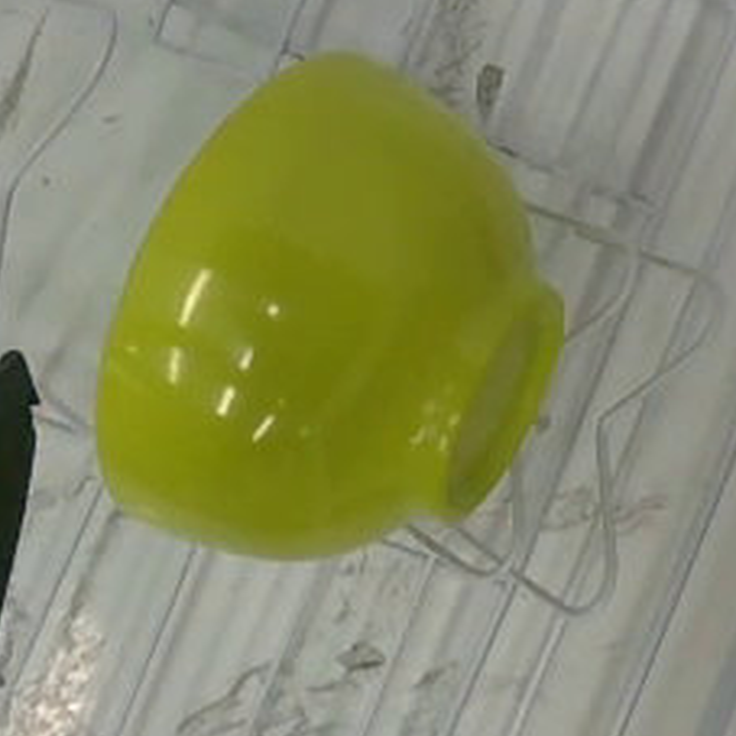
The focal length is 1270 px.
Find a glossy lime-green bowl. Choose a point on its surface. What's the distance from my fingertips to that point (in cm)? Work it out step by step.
Where the fingertips would meet: pixel (386, 397), depth ≈ 14.9 cm
Glossy lime-green bowl: pixel (312, 316), depth ≈ 22.8 cm
Ahead = object depth − fingertip depth = 22.8 − 14.9 = 7.9 cm
Right of the fingertips ≈ -1.4 cm
Down from the fingertips ≈ -0.3 cm
Distance = √(ahead² + right² + down²) = √(7.9² + (-1.4)² + (-0.3)²) = 8.0 cm
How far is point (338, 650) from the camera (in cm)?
35.2
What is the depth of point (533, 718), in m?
0.366
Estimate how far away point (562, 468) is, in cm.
36.3
